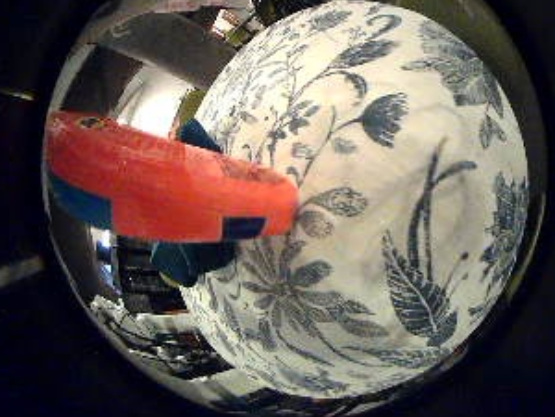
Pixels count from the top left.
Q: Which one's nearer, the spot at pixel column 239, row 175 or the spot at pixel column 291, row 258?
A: That's the spot at pixel column 239, row 175.
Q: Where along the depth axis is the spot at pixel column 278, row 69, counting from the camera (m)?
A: Depth: 0.125 m.
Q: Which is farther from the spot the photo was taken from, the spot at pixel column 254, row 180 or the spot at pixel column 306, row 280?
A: It would be the spot at pixel column 306, row 280.
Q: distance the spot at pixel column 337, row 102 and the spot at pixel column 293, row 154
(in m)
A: About 0.055 m.
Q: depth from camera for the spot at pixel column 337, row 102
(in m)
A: Maybe 0.077 m.
